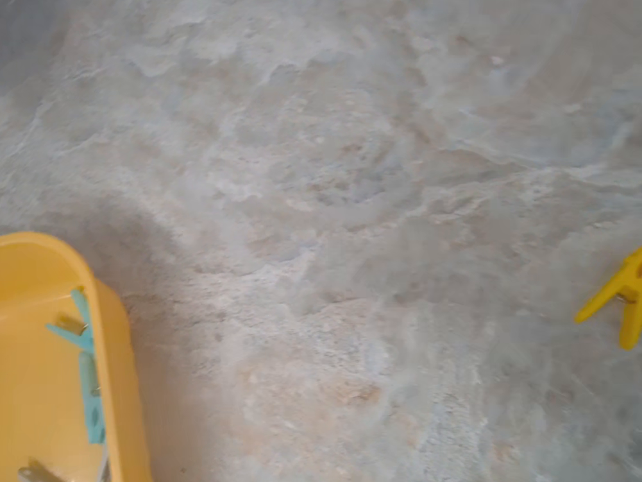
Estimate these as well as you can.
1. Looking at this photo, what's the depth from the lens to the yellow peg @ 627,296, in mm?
Around 267 mm
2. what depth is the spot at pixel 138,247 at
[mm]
Around 296 mm
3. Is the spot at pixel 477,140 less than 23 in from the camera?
Yes
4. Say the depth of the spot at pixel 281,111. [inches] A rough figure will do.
Around 13 in
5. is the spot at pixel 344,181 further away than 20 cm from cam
Yes
